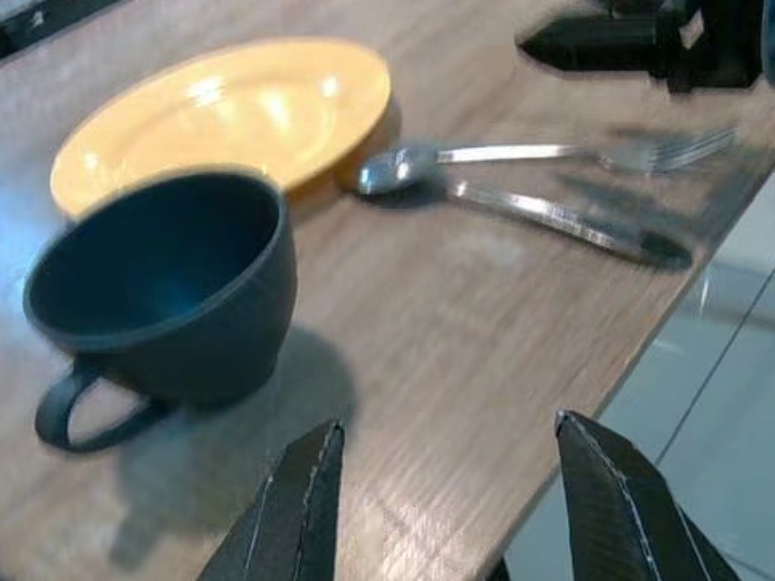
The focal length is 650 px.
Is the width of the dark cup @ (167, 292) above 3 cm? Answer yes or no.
yes
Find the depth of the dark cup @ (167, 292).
26.5 cm
